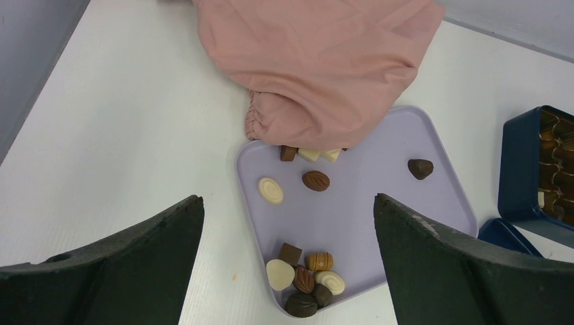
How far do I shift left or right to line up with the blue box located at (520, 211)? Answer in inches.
I'd say 12.8 in right.
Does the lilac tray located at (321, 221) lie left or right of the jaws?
Right for the lilac tray located at (321, 221).
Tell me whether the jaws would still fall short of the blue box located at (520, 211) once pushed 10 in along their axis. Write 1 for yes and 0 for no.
0
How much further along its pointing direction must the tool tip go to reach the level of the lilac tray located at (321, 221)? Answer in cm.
10.0 cm forward.
